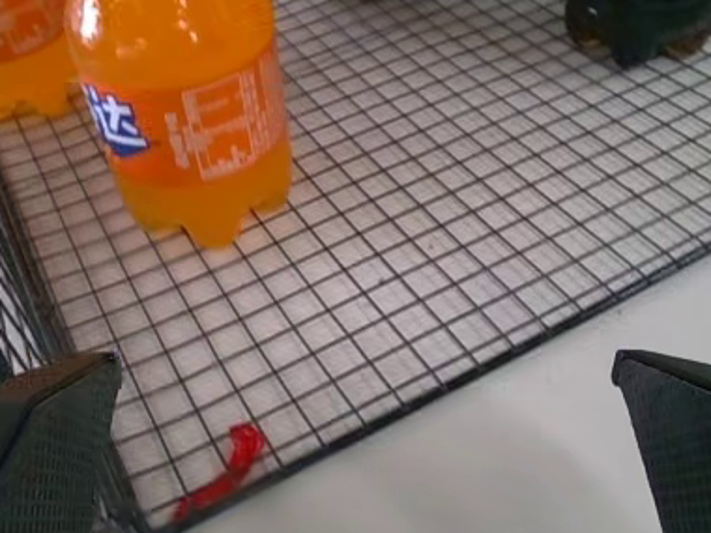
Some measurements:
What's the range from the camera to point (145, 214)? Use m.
0.246 m from the camera.
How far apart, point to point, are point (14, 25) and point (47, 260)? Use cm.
Roughly 9.6 cm in a straight line.
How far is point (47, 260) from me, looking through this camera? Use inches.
Roughly 10.1 in.
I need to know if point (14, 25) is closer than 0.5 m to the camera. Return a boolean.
True
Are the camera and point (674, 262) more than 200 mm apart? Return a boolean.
True
